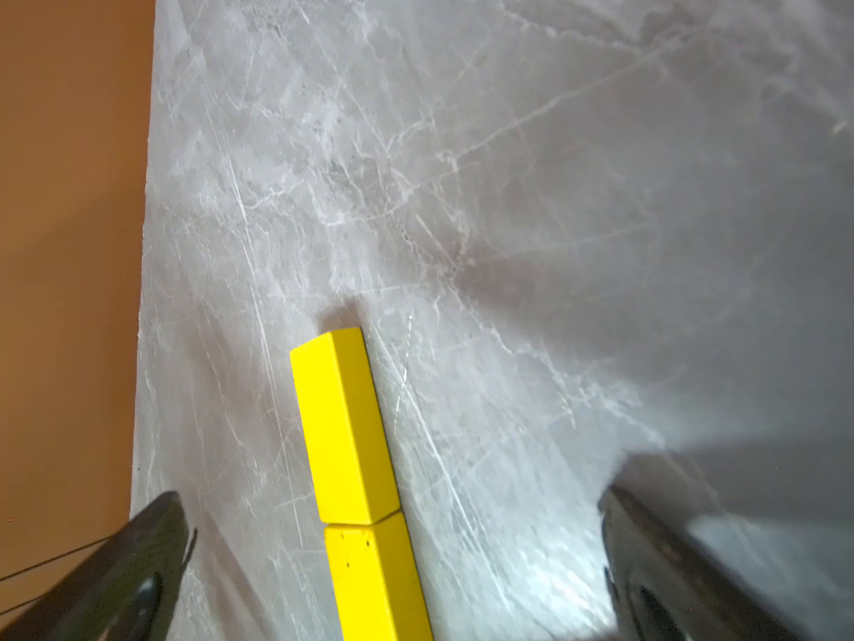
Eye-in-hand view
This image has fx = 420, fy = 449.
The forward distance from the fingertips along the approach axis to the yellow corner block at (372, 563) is 2 cm.
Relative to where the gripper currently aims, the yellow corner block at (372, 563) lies 1 cm to the left and 5 cm down.
